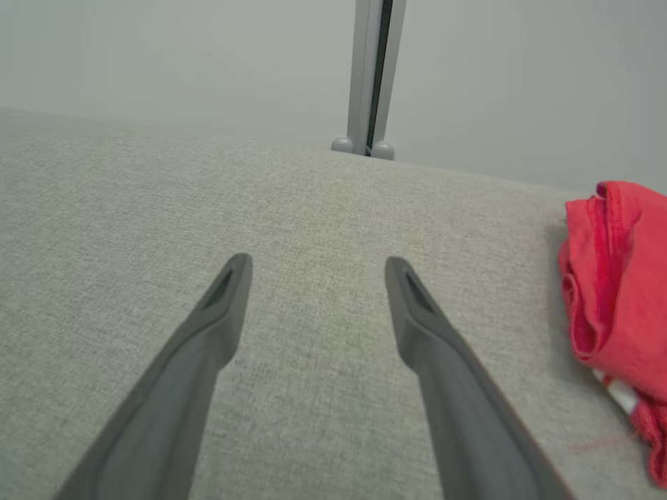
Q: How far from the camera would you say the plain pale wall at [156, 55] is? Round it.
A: In this image, the depth of the plain pale wall at [156, 55] is roughly 57 centimeters.
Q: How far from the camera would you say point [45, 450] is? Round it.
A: In this image, the depth of point [45, 450] is roughly 11 centimeters.
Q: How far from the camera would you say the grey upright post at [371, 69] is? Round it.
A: In this image, the depth of the grey upright post at [371, 69] is roughly 50 centimeters.
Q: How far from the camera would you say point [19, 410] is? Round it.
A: In this image, the depth of point [19, 410] is roughly 12 centimeters.
